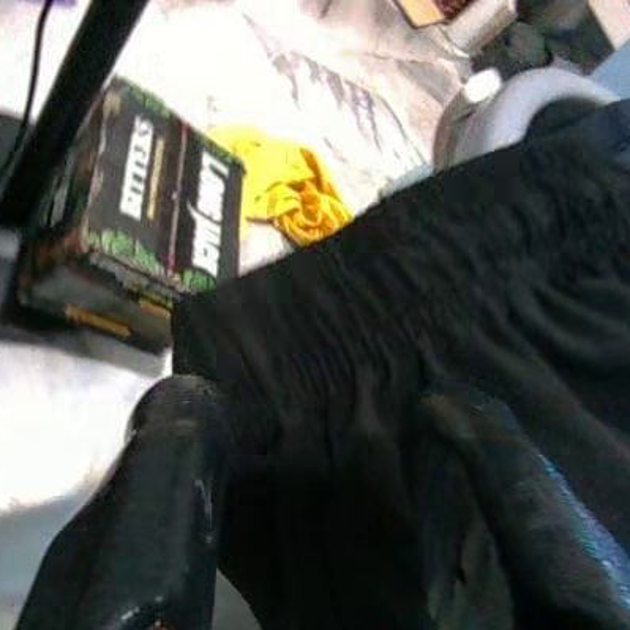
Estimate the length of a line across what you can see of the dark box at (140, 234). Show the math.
True span: about 27.6 cm
Edge pixels: (91, 326), (196, 131)
Apparent span = sqrt((196 - 91)^2 + (326 - 131)^2) = 221 px
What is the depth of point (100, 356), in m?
0.797
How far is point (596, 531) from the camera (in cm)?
6.3
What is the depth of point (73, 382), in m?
0.766
